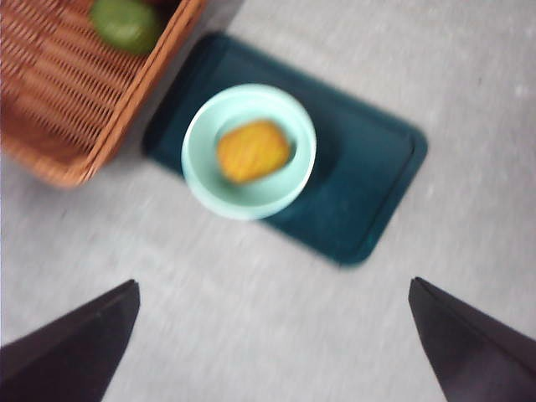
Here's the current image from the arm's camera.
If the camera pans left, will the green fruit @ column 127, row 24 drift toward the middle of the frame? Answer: yes
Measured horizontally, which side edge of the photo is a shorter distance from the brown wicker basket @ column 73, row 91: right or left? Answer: left
